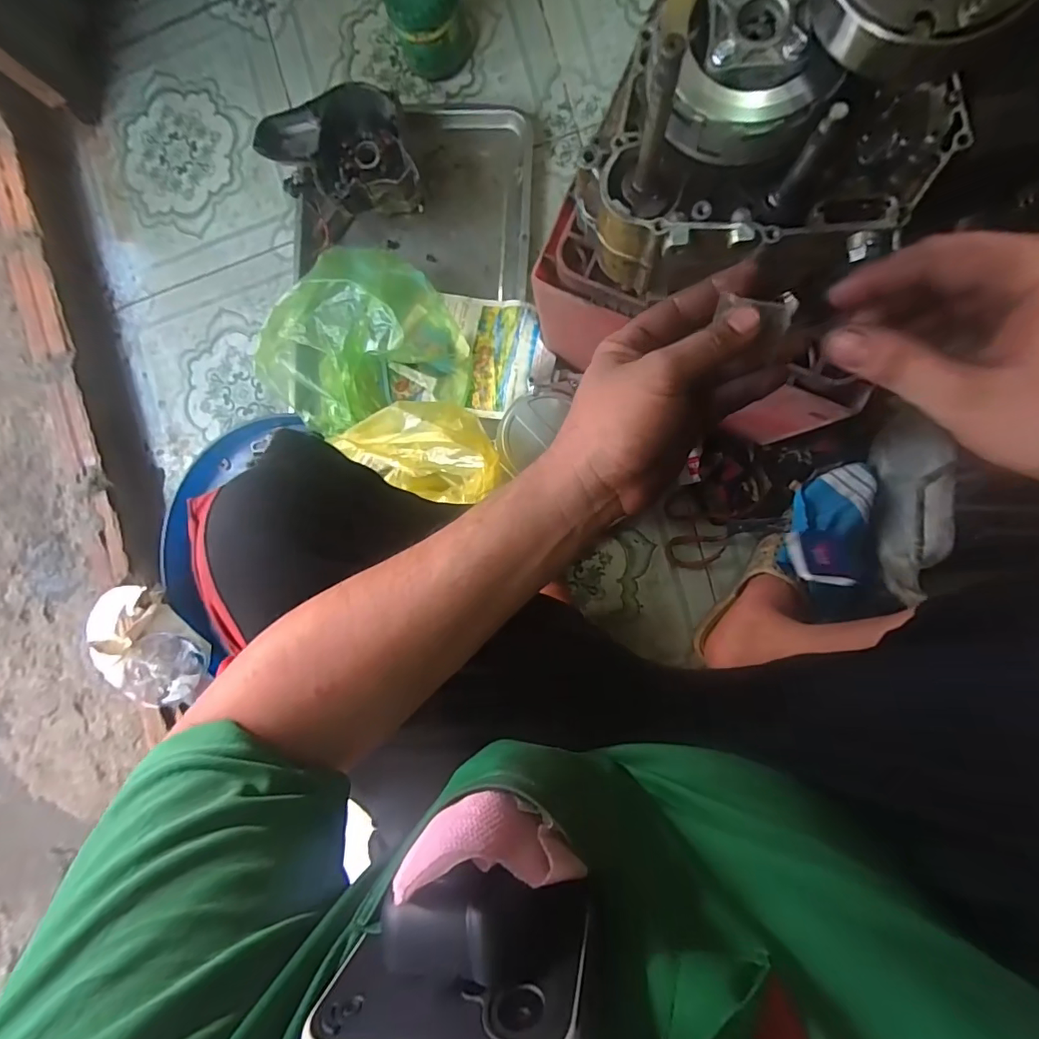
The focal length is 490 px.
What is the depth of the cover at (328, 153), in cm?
69.8
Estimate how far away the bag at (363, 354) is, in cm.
68.0
